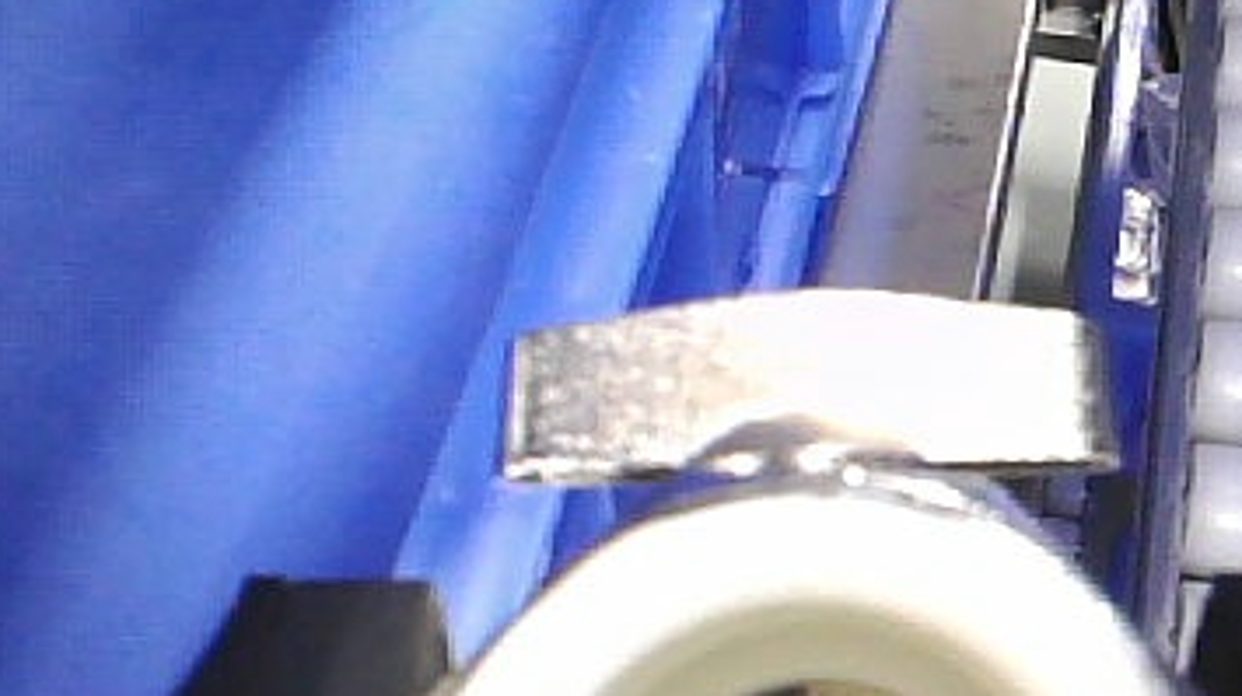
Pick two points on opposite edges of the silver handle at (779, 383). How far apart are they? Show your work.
Actual size ≈ 4.3 cm
Edges: (509, 392), (1100, 374)
Apparent size = sqrt((1100 - 509)^2 + (392 - 374)^2) = 591 px
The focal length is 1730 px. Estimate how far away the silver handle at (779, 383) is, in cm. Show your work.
Distance from the camera = focal length * actual size / apparent size = 1730 * 4.3 / 591 = 12.6 cm
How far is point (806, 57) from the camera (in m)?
0.41
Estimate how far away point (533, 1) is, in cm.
49.4
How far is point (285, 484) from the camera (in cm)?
40.3
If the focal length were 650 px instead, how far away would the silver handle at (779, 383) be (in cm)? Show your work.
Distance from the camera = focal length * actual size / apparent size = 650 * 4.3 / 591 = 4.7 cm
